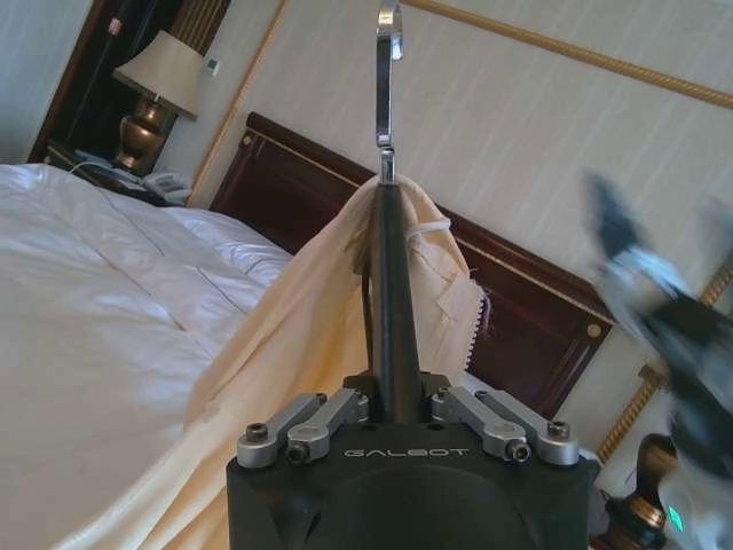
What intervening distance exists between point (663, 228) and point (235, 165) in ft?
6.35

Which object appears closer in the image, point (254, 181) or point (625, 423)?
point (625, 423)

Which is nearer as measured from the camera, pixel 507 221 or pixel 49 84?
pixel 507 221

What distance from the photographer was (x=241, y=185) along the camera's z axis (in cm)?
232.2

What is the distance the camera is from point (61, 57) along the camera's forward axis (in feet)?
10.00

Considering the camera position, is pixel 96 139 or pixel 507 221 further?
pixel 96 139

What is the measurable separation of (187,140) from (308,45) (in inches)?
34.65

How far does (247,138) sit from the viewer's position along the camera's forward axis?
2.30 m

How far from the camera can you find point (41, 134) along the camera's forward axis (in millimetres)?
3126

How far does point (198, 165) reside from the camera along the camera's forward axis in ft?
8.27

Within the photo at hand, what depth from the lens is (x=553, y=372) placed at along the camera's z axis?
66.22 inches

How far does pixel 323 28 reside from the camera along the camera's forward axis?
2265 mm

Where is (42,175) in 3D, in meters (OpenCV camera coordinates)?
(-1.071, -0.345, 1.472)

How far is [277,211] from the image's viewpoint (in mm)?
2223

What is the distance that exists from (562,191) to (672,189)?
1.207ft

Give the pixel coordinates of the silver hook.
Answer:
(387,69)

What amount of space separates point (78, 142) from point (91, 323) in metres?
3.06

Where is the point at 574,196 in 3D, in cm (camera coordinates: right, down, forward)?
(80.1, -32.8, 174.8)
